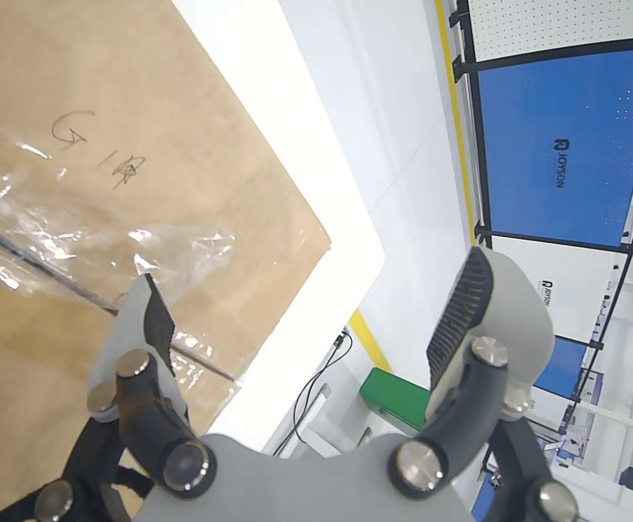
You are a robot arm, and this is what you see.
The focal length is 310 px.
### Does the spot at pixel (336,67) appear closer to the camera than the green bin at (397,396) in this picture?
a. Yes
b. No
a.

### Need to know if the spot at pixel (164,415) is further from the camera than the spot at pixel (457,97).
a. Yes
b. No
b.

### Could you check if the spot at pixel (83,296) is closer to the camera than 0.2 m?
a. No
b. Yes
b.

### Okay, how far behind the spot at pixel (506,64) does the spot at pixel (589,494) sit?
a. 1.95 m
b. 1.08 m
a.

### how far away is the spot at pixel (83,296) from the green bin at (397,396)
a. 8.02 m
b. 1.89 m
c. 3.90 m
b.

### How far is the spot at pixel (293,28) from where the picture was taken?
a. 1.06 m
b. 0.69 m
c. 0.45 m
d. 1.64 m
a.

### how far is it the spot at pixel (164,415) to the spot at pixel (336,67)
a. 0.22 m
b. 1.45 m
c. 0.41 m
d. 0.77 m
b.

